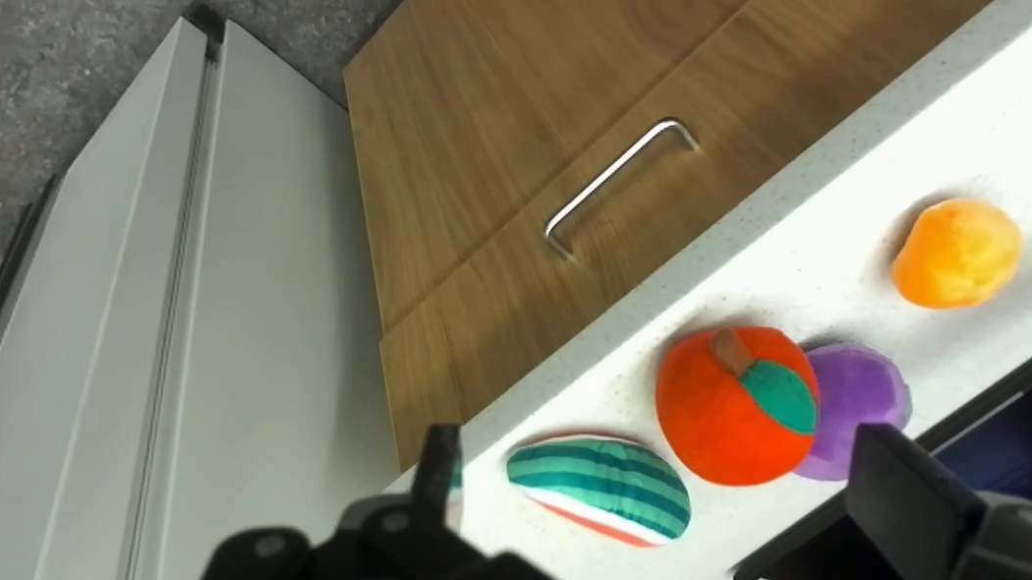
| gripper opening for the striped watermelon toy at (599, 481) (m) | 0.052 |
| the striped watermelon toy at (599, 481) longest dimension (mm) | 105 |
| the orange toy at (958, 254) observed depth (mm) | 333 |
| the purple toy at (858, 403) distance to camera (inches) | 14.6 |
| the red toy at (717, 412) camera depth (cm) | 34.2 |
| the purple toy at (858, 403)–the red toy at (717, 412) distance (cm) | 8.5 |
